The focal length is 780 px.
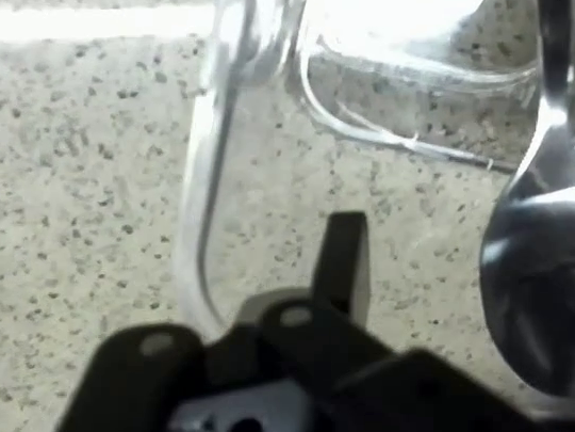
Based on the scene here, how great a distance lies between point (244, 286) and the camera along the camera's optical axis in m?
0.28

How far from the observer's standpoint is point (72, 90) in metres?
0.23

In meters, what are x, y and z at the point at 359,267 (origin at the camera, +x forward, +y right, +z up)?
(0.135, 0.013, -0.009)

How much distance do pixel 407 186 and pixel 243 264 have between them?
0.208 ft

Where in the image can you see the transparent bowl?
(209, 132)

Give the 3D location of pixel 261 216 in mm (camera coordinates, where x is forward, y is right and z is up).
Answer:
(257, -8, 0)

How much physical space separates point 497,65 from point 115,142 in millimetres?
114

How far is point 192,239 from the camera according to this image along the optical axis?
266 mm

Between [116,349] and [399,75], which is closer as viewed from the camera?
[116,349]

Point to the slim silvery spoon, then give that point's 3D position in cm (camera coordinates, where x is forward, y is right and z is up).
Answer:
(558, 294), at (19.7, 7.1, -2.1)

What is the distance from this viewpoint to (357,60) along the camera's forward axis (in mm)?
218

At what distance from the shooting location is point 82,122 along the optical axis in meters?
0.24

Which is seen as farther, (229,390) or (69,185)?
(69,185)

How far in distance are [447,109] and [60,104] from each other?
0.362 ft

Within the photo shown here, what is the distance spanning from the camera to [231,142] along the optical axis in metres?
0.24

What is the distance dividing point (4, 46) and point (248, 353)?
0.468ft

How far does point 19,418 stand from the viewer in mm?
331

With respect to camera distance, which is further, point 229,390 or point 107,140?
point 107,140

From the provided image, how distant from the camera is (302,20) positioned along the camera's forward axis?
212 mm
